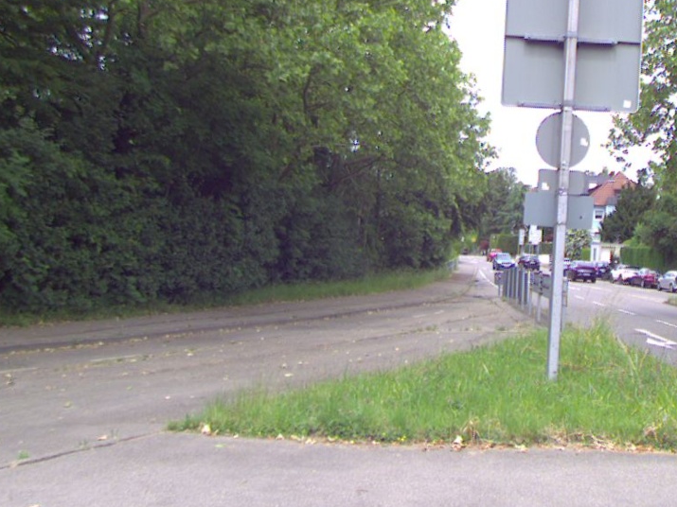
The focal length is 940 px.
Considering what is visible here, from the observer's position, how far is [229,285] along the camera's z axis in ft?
76.2

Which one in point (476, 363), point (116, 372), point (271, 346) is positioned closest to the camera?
point (476, 363)

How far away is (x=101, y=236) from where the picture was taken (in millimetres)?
19503

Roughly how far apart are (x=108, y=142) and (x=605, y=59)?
15.6 metres

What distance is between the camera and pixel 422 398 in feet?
26.3

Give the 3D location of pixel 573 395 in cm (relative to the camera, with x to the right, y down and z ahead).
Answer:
(194, 112, 760)

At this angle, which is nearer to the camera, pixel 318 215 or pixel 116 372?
pixel 116 372

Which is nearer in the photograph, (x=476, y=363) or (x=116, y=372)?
(x=476, y=363)

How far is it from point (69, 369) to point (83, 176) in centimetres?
742

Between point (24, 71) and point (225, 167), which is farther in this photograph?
point (225, 167)

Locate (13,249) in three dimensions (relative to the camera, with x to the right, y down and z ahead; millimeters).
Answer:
(-5833, -72, 17561)

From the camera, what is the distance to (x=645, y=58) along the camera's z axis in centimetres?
988

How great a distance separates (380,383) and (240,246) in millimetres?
15139

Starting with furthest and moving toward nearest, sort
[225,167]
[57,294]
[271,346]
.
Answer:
[225,167], [57,294], [271,346]

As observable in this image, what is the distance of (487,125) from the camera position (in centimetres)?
4144

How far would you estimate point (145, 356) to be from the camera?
45.9 feet

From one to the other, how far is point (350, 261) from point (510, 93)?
87.5ft

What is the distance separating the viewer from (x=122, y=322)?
18521 mm

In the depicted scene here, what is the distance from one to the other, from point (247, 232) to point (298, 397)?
15.7 metres

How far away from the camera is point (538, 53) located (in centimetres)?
999

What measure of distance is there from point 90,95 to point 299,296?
31.7 ft

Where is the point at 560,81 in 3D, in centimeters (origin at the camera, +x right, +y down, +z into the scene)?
(240, -178, 998)

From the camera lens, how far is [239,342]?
16296 mm
